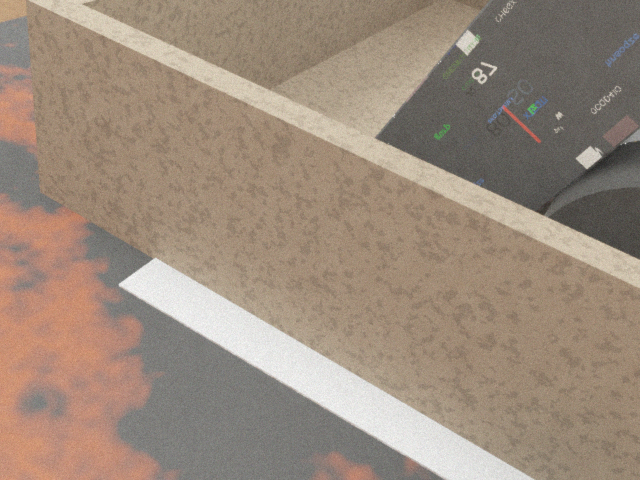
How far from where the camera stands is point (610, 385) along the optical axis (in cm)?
17.3

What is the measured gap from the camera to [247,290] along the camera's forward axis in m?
0.227

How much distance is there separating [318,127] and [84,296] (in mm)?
99

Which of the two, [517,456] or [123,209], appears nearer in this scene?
[517,456]

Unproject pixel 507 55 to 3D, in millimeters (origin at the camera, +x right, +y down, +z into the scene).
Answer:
(58, -57, 213)

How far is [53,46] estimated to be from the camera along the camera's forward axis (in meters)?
0.221

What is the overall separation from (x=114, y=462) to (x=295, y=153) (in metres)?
0.096

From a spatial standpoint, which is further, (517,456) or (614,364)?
(517,456)

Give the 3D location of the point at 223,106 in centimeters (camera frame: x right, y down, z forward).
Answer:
(-2.8, -3.8, 19.6)

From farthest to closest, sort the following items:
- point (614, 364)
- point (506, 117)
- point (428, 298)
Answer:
point (506, 117)
point (428, 298)
point (614, 364)

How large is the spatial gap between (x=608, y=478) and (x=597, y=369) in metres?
0.036

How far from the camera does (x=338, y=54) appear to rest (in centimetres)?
41.3

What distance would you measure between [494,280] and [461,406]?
0.047 meters

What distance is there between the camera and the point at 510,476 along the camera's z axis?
0.200 metres

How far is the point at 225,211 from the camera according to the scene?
0.215m

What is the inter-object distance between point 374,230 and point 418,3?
1.165ft

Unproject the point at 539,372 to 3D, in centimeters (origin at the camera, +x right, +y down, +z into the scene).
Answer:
(5.8, 3.5, 18.2)

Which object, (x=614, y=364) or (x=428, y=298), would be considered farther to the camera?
(x=428, y=298)

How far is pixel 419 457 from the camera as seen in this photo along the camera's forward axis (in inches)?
7.85

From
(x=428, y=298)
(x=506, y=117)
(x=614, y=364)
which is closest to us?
(x=614, y=364)

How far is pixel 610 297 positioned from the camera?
162mm

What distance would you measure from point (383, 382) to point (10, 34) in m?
0.278

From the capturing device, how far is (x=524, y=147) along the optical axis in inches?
8.80
